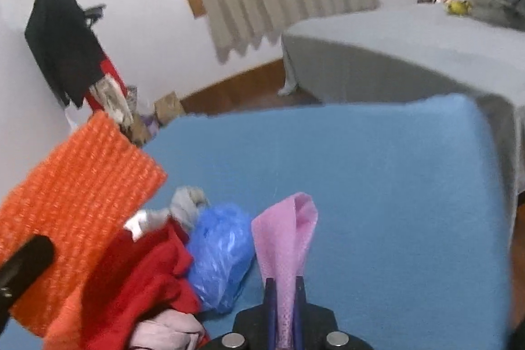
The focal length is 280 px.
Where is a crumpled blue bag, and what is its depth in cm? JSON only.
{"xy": [220, 254], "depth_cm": 17.9}
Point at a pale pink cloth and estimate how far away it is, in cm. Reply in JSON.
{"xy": [165, 336], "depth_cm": 14.2}
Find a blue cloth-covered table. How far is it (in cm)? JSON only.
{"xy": [374, 186], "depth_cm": 23.5}
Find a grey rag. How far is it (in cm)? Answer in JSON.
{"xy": [188, 200], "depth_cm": 23.7}
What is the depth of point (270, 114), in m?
0.405
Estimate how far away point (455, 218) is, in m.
0.184
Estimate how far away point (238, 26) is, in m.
1.865
